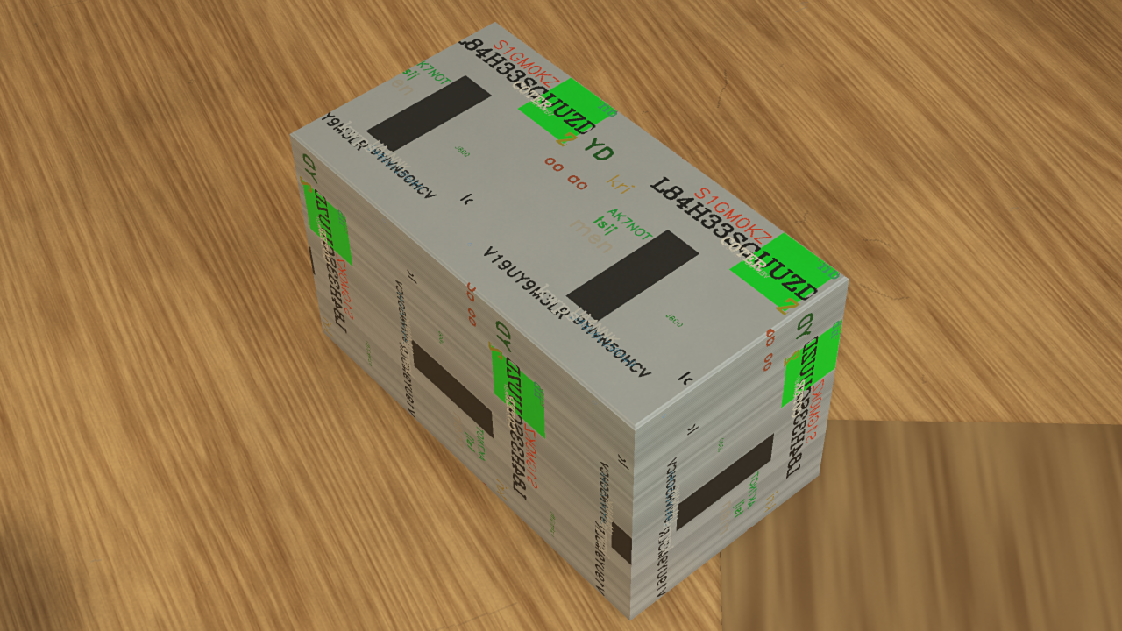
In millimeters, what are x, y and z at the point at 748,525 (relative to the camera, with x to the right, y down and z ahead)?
(47, 53, 444)

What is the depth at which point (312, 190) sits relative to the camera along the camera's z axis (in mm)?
446

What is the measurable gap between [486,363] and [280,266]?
11.8cm

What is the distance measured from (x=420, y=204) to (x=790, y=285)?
90mm

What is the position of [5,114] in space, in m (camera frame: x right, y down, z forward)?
(-0.175, -0.064, 0.560)

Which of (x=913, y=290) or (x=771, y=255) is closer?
(x=771, y=255)

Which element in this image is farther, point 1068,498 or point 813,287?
point 1068,498

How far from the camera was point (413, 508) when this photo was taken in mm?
454

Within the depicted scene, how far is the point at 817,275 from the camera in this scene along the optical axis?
1.321 ft

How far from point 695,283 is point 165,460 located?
156 millimetres

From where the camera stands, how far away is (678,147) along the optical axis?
21.44 inches

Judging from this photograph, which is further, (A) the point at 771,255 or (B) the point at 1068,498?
(B) the point at 1068,498

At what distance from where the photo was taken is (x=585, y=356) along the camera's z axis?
0.387 meters

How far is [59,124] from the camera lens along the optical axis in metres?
0.556

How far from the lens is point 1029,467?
45.9 cm

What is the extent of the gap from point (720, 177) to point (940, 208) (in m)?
0.066

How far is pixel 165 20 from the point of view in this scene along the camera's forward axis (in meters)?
0.590
